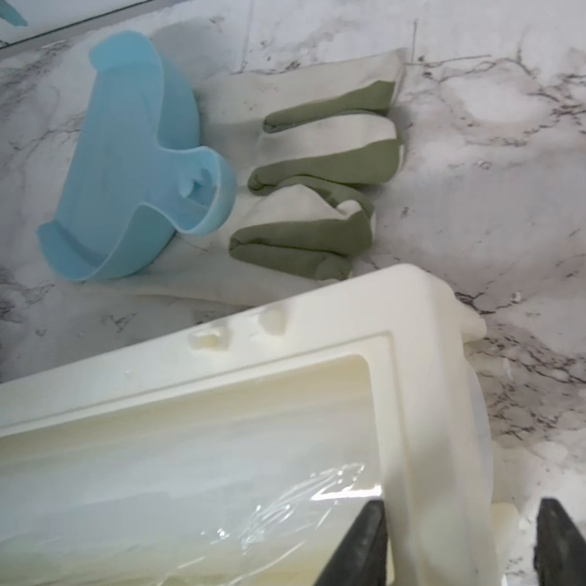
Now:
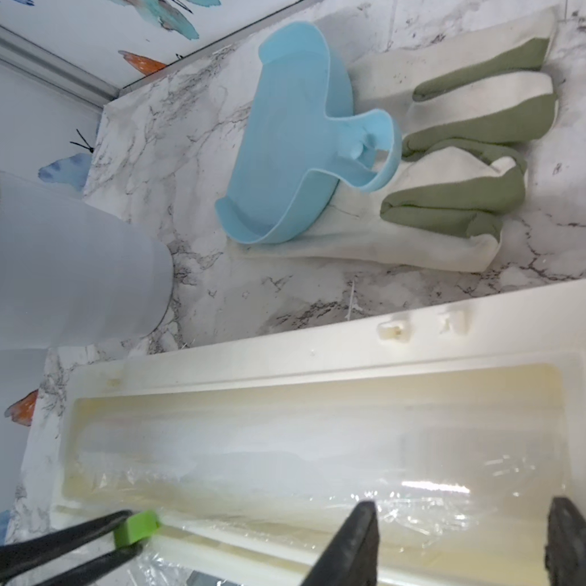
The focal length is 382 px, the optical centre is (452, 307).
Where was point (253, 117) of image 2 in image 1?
[85, 132]
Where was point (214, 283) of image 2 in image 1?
[43, 320]
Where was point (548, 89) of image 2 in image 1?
[392, 134]
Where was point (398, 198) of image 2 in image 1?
[247, 234]
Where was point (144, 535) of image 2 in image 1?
moved
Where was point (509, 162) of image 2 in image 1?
[354, 206]
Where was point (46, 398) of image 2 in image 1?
out of view
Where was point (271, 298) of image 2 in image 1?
[112, 338]
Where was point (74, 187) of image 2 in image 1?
out of view
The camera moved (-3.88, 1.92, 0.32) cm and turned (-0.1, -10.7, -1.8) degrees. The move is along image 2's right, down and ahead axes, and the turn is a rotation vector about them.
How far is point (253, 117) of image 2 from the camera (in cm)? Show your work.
Match in image 1: (85, 132)
Lens distortion: small, but non-square pixels can throw off triangulation
Depth by eye: about 30.0 cm
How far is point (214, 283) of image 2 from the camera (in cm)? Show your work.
Match in image 1: (43, 320)
Lens distortion: small
With the camera's turn undone = (43, 320) rotated by (0.1, 10.7, 1.8) degrees = (172, 308)
Shift in x = 172 - 214 = -42 px
Pixels from centre = 172 - 452 = -280 px
Depth = (focal length * move right - pixels from centre * move ahead) / shift = (382 * (-3.88) - (-280) * 0.32) / (-42) = (-1482.16 - (-89.6)) / (-42) = -1392.56 / (-42) = 33.2 cm
